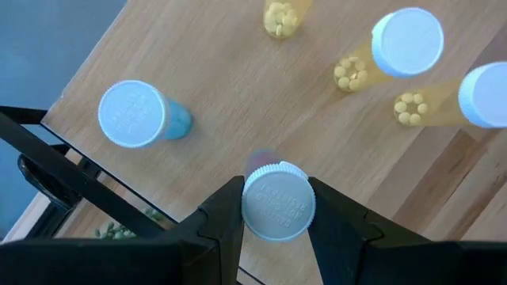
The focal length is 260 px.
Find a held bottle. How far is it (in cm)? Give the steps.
Pixel: (276, 201)
Edge pixels: (278, 162), (278, 241)
Apparent size = 241 - 162 = 79 px
True size: about 2.8 cm
Distance from the camera = focal length * true size / apparent size = 260 * 2.8 / 79 = 9.2 cm
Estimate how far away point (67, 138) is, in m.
0.16
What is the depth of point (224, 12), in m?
0.15
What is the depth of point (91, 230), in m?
0.29
